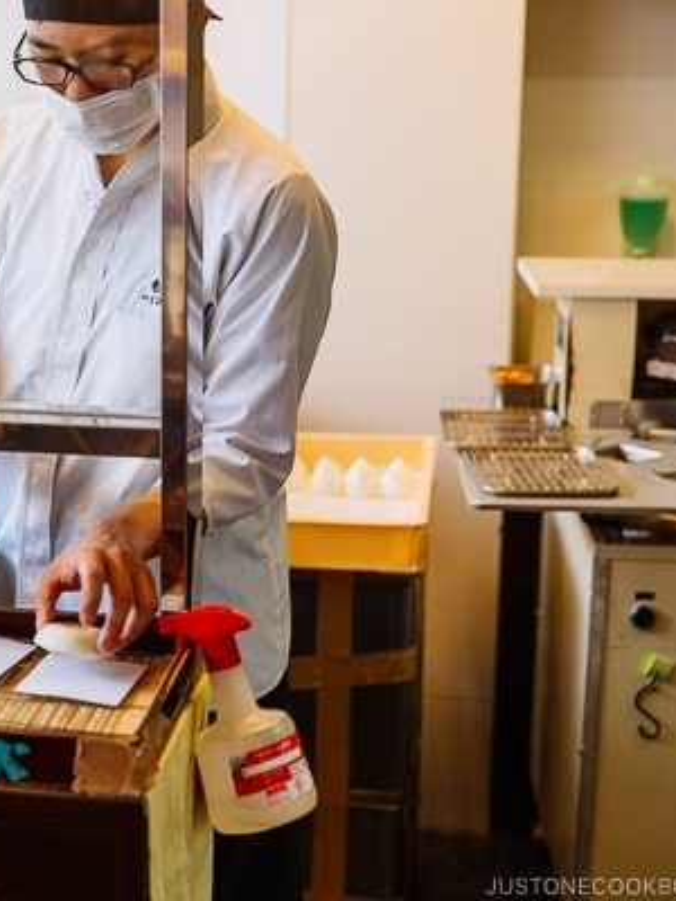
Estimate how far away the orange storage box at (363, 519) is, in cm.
295.9
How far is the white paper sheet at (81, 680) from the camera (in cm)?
158.5
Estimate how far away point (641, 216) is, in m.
4.07
